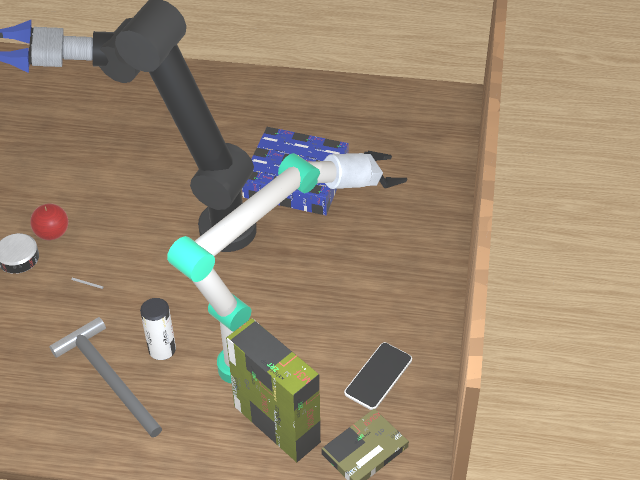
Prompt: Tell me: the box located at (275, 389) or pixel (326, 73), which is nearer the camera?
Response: the box located at (275, 389)

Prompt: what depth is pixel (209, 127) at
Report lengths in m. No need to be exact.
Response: 2.3 metres

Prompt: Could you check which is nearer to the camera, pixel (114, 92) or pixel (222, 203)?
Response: pixel (222, 203)

